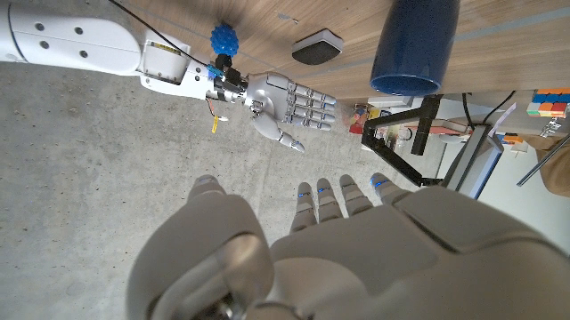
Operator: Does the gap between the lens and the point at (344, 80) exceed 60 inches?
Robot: No.
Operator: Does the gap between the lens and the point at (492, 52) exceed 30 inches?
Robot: No.
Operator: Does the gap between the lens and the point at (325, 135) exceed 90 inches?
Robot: No.
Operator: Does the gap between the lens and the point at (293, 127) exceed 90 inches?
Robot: No.
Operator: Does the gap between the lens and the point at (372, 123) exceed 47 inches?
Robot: No.
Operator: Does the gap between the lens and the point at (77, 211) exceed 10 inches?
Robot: Yes.
